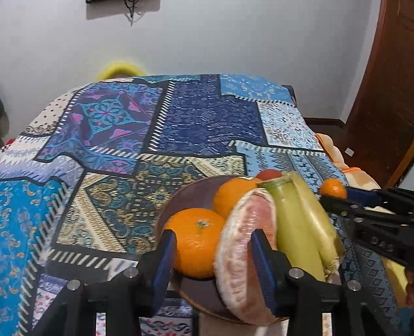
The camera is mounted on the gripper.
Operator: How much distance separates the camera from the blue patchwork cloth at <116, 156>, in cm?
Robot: Roughly 28.7 cm
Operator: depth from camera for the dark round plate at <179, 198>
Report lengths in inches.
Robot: Roughly 8.9 in
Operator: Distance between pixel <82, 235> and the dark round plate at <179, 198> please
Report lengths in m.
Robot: Roughly 0.120 m
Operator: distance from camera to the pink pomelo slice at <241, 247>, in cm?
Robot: Roughly 12.6 cm
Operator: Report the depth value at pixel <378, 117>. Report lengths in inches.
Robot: Roughly 51.8 in
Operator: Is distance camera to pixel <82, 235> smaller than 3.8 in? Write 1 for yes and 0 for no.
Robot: 0
